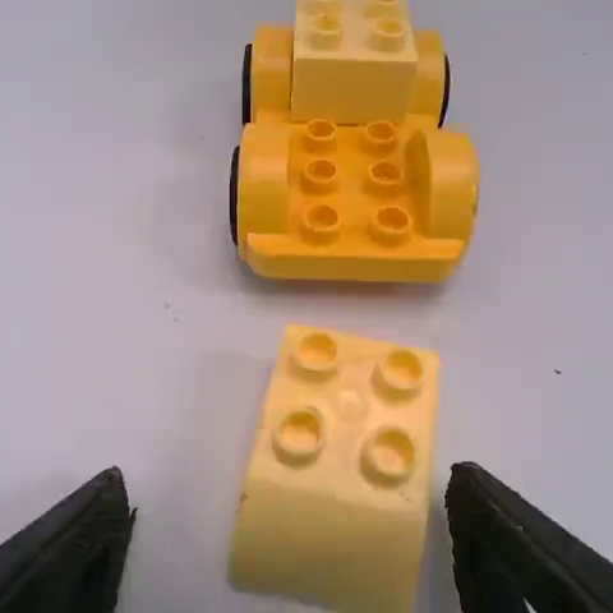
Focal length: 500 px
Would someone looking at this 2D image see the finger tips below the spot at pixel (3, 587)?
no
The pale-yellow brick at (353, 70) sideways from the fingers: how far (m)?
right: 0.016
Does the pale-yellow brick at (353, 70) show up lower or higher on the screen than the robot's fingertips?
higher
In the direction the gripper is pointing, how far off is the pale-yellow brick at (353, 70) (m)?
0.071
